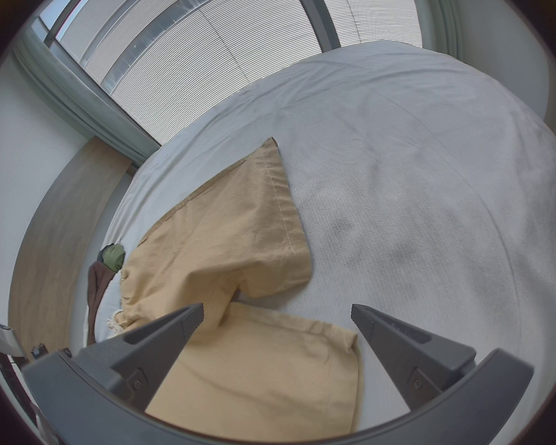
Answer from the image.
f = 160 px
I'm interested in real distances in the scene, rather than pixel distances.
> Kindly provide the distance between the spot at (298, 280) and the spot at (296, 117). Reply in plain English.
The Euclidean distance from the spot at (298, 280) to the spot at (296, 117) measures 30.0 cm.
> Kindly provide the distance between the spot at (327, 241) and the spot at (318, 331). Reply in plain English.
The Euclidean distance from the spot at (327, 241) to the spot at (318, 331) measures 7.9 cm.
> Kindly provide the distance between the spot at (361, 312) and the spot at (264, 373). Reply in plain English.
The Euclidean distance from the spot at (361, 312) to the spot at (264, 373) measures 10.2 cm.
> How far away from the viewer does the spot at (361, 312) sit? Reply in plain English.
The scene depth at the spot at (361, 312) is 7.4 cm.
